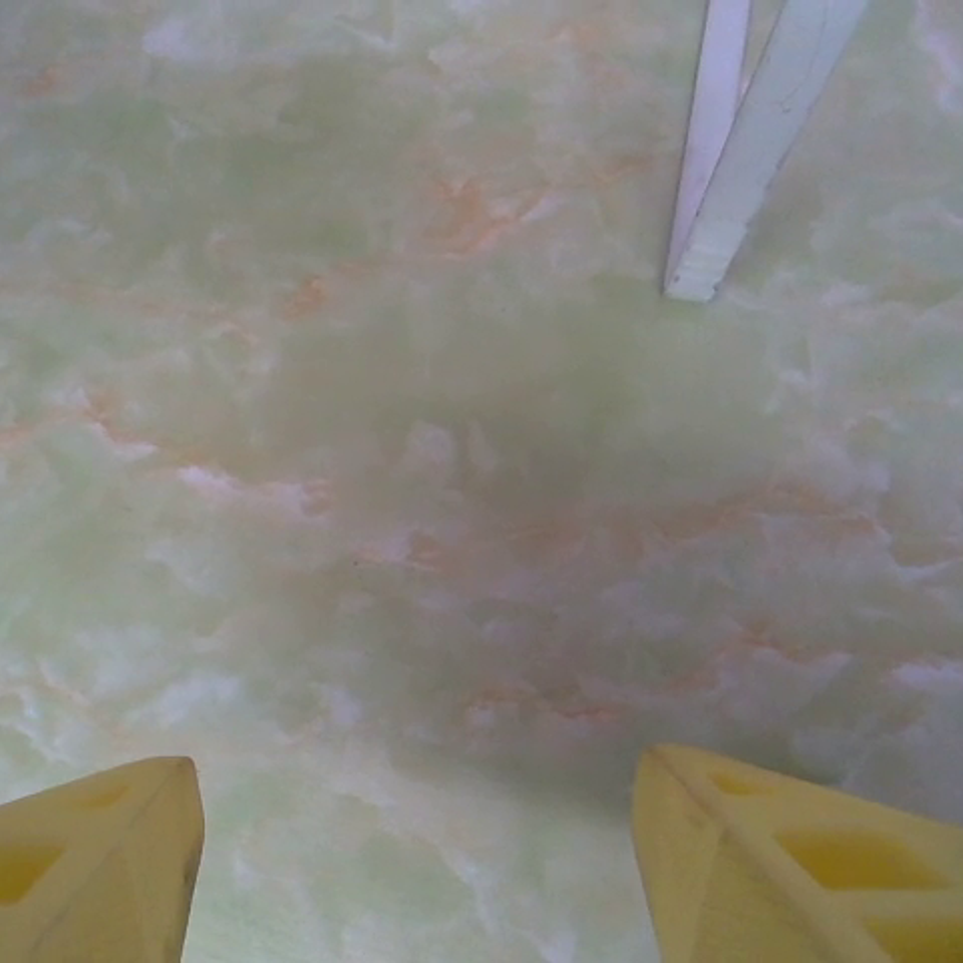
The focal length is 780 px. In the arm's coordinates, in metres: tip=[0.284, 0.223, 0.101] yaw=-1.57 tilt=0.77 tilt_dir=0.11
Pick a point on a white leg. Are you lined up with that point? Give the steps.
White leg: at (739, 135)
Spot straight below the gripper: (459, 770)
Offset right in the image ≈ 0.061 m
Offset up in the image ≈ 0.112 m
Image right, in the arm's axes = (cos(yaw), sin(yaw)) = (cos(-1.57), sin(-1.57)) = (0.001, -1.000)
Image up, in the arm's axes = (-sin(yaw), cos(yaw)) = (1.000, 0.001)
Move = offset right · image right + offset up · image up = 0.061 · (0.001, -1.000) + 0.112 · (1.000, 0.001) = (0.112, -0.061) m
Target = tip + move = (0.284, 0.223) + (0.112, -0.061) = (0.396, 0.162) m
Length of the move = √(0.112² + (-0.061)²) = 0.128 m
Lined up (within 0.02 m)? 0.128 ≥ 0.02, so no
